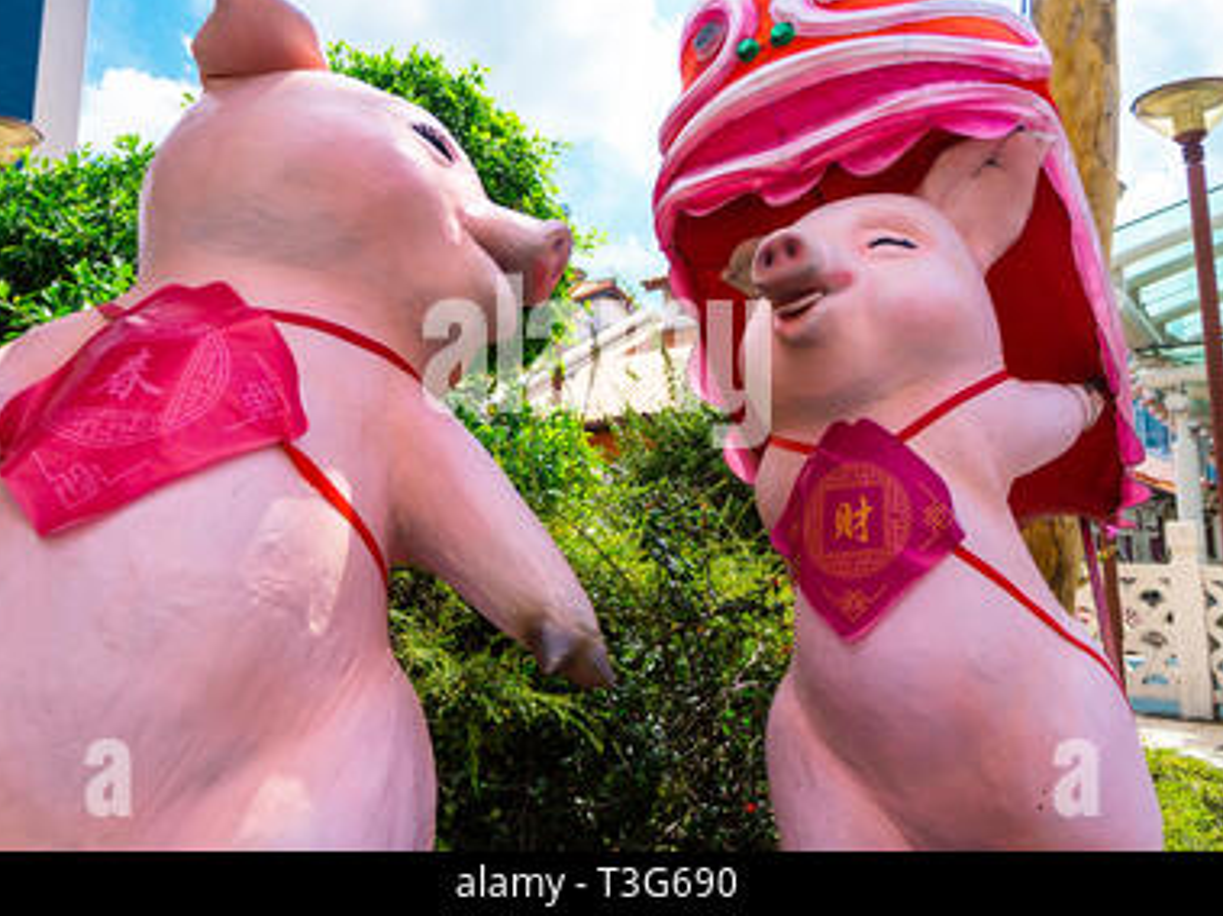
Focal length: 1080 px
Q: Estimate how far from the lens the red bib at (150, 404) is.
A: It's roughly 1.46 m from the lens.
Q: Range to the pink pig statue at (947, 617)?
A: Its depth is about 1.63 m.
